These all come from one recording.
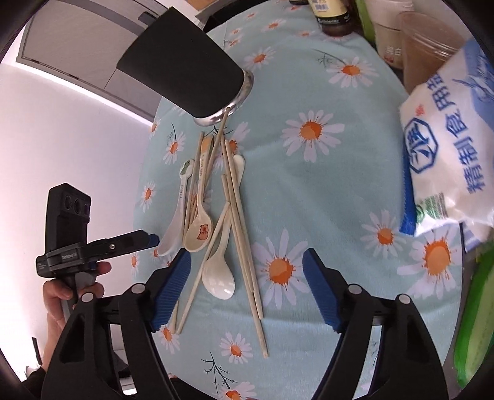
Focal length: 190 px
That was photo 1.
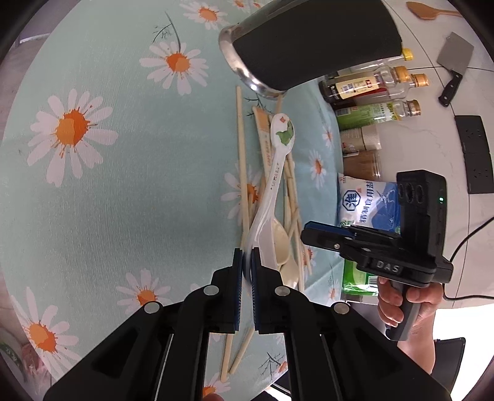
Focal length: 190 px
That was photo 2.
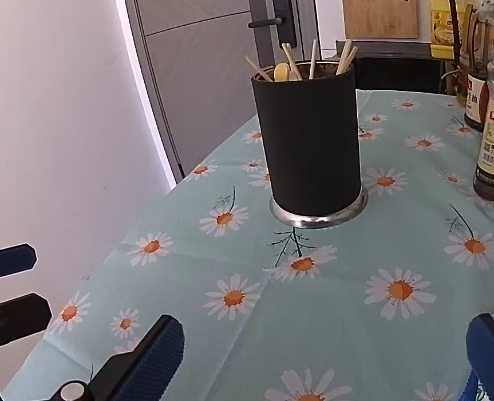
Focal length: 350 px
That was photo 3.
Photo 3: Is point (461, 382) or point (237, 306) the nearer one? point (461, 382)
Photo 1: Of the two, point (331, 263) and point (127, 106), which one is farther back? point (127, 106)
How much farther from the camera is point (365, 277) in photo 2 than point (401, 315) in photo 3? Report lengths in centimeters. 7.1 centimetres
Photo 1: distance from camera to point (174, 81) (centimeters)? 18.1 centimetres
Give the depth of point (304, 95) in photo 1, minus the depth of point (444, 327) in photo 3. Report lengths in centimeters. -6.0 centimetres
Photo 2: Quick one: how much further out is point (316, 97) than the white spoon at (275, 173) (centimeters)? 16.9 centimetres
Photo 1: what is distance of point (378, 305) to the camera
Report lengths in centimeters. 6.2 centimetres
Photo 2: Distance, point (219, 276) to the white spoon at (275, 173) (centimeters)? 8.1 centimetres
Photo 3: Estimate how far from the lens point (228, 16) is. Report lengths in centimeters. 133.1 centimetres
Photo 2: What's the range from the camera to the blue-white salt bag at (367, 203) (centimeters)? 31.0 centimetres
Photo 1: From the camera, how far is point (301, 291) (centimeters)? 14.0 centimetres
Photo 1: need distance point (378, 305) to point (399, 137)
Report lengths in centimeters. 13.7 centimetres
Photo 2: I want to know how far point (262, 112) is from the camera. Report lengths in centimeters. 17.8 centimetres
